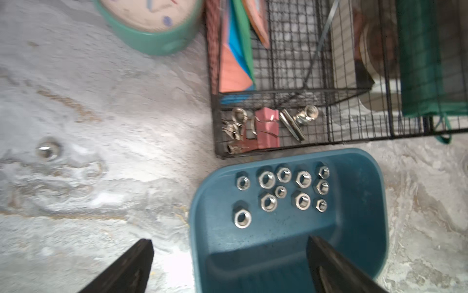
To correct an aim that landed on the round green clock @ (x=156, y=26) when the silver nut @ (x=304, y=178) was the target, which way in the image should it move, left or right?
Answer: right
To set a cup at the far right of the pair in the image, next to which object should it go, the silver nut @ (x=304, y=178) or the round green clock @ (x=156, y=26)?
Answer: the silver nut
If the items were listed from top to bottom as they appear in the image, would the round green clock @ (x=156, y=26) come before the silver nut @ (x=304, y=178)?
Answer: yes
